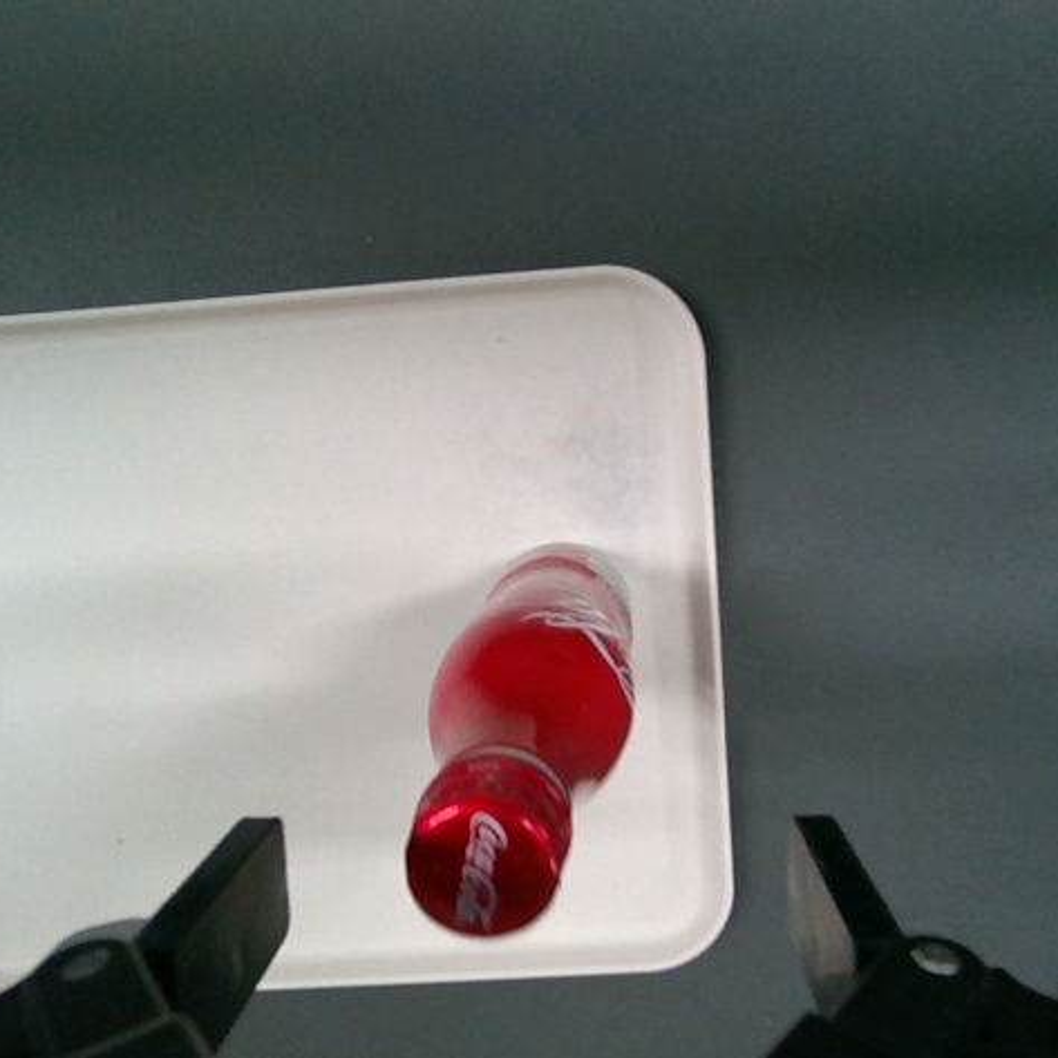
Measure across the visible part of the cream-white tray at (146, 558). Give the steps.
Real size ≈ 27.0 cm
Edge pixels: (263, 298), (298, 989)
Apparent size = √((298 − 263)² + (989 − 298)²) = 692 px
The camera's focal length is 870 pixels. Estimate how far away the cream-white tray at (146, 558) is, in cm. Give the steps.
Distance from the camera = focal length × real size / apparent size = 870 × 27.0 / 692 = 33.9 cm
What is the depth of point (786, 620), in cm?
32.3
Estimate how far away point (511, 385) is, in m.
0.310
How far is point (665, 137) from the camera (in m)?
0.298
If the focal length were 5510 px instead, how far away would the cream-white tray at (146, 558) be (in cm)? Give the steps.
Distance from the camera = focal length × real size / apparent size = 5510 × 27.0 / 692 = 215.0 cm
